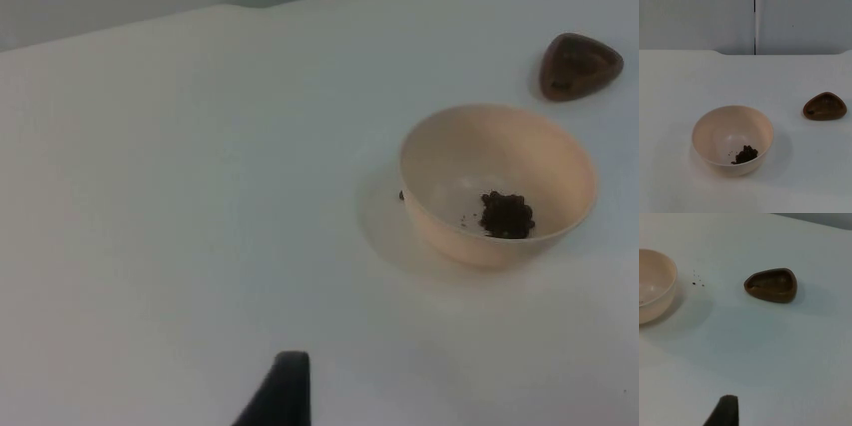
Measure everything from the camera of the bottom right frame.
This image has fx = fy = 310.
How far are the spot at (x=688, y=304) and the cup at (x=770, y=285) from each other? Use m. From the spot at (x=688, y=304) to the cup at (x=770, y=285) it is 0.149 meters.
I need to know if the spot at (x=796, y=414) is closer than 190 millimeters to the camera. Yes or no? No.
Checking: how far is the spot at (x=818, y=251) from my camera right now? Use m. The distance from the camera to the spot at (x=818, y=251) is 0.655 meters.
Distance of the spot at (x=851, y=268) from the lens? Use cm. In this image, the depth of the spot at (x=851, y=268) is roughly 61.4 centimeters.
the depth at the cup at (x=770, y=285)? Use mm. The camera sees the cup at (x=770, y=285) at a depth of 553 millimeters.
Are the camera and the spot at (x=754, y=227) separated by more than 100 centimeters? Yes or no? No.
